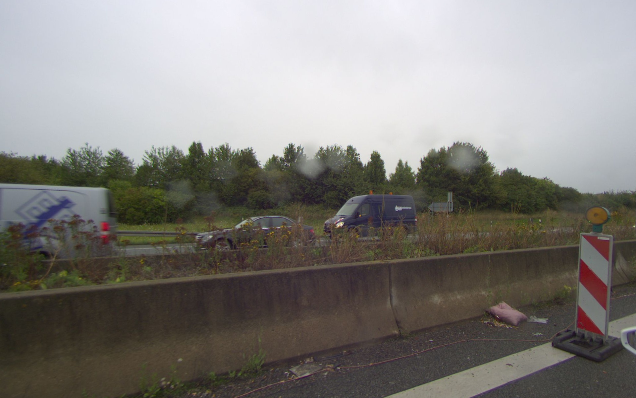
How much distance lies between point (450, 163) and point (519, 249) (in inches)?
1995

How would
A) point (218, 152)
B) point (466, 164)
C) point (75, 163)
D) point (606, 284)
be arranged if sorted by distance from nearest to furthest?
point (606, 284)
point (466, 164)
point (218, 152)
point (75, 163)

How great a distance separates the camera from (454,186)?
171 ft

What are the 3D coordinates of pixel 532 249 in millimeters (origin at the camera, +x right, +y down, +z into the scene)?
(3471, 751, 5332)

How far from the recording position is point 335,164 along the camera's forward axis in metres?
53.1

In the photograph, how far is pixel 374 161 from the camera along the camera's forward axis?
181 ft

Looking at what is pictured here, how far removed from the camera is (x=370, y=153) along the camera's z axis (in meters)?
55.7

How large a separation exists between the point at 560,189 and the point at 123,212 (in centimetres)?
6776

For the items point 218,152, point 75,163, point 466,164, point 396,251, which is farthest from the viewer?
point 75,163

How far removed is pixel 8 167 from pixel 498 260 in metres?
34.5

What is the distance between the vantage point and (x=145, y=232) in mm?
6303

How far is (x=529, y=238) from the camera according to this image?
565cm

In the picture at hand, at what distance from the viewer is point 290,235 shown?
4.04 m

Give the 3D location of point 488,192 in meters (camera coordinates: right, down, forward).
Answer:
(26.78, -1.42, 52.12)

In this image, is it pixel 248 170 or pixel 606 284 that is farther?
pixel 248 170

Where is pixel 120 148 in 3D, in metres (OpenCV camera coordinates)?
(-38.10, -9.73, 62.11)

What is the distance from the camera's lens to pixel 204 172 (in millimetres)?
51718

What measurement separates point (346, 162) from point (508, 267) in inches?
1969

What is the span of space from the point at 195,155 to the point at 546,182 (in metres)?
61.7

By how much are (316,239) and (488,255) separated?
2489mm

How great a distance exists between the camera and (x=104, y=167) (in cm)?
6061

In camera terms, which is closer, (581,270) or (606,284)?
(581,270)

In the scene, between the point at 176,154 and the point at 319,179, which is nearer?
the point at 319,179
